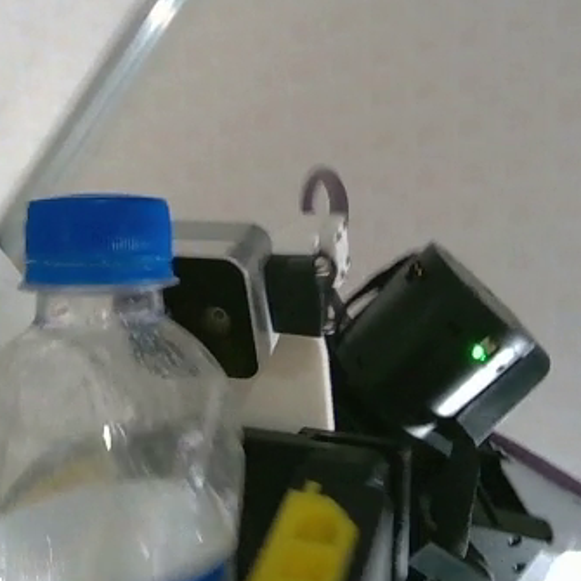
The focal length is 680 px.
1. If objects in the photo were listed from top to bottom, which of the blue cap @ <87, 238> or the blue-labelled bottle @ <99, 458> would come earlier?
the blue cap
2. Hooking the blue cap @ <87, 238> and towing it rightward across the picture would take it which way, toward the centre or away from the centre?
toward the centre
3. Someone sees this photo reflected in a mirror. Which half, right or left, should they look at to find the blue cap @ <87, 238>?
right
